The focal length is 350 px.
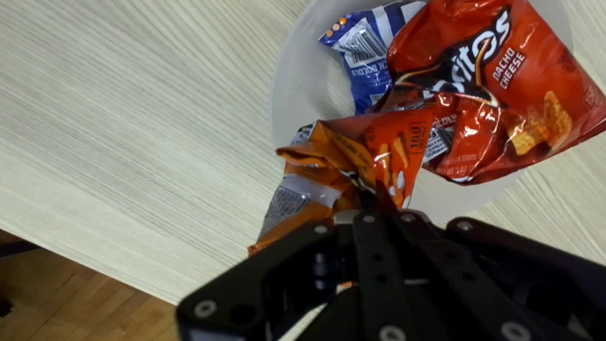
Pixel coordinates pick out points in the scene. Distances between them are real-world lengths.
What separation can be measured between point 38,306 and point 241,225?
1586mm

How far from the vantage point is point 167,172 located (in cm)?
34.0

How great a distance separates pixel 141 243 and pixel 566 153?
456mm

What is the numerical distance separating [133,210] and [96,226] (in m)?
0.047

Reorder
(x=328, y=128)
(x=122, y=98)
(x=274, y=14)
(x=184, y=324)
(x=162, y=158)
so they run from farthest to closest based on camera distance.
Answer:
(x=162, y=158) > (x=122, y=98) > (x=274, y=14) > (x=328, y=128) > (x=184, y=324)

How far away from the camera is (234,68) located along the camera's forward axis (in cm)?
29.7

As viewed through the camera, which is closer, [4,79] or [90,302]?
[4,79]

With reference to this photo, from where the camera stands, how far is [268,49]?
291 mm

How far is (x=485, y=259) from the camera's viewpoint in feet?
0.372

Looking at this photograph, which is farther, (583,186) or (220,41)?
(583,186)

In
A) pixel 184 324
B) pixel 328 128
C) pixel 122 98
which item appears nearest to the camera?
pixel 184 324

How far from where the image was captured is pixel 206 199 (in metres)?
0.359

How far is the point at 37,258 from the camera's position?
4.374 ft

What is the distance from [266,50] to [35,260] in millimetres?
1518

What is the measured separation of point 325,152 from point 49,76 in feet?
0.884

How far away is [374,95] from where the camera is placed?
10.86 inches

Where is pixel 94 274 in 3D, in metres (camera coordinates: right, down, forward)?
(-0.840, 0.414, 1.383)

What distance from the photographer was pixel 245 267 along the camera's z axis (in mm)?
102

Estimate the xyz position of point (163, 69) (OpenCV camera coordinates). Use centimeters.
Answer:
(-12.0, -8.6, 29.4)

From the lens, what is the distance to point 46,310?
1.470 m

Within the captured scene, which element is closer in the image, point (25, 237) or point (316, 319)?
point (316, 319)

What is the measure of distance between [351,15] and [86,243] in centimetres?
35.4

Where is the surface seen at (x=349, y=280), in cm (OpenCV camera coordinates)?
(1.6, 4.1, 12.9)
